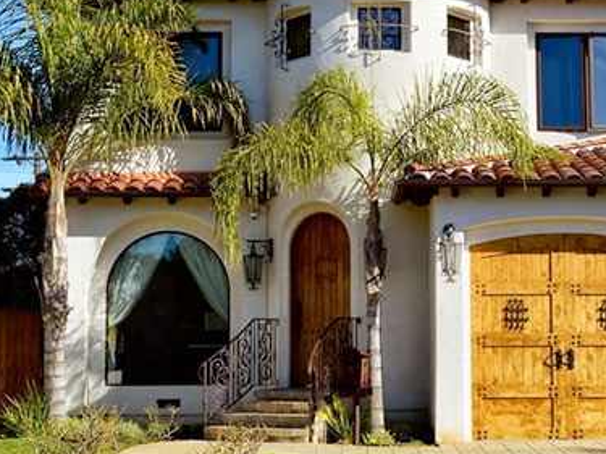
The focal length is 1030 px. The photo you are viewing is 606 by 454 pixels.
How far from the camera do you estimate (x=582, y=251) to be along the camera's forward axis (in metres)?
14.5

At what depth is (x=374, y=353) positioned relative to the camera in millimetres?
14426

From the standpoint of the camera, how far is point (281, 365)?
643 inches

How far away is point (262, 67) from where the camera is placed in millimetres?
17490

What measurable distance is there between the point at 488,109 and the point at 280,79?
4106mm

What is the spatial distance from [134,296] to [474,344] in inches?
230

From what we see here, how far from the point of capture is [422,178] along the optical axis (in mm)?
13932

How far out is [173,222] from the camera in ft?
56.4

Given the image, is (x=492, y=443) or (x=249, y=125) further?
(x=249, y=125)

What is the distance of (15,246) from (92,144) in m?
5.69

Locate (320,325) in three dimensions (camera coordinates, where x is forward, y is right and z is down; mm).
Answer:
(16511, 290, 1569)

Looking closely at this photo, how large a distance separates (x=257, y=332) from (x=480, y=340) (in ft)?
12.3

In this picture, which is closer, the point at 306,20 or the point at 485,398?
the point at 485,398

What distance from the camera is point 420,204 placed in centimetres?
1581

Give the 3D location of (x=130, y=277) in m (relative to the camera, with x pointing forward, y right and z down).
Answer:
(17.21, -2.80, 0.81)

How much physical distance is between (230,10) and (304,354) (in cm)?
599

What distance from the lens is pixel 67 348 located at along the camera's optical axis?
17.0 m

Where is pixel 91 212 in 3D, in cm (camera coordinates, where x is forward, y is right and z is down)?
(1708, -340, -24)

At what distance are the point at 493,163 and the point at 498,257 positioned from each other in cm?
135

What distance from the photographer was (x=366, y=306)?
15491 mm

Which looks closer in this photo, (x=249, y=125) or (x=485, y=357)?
(x=485, y=357)
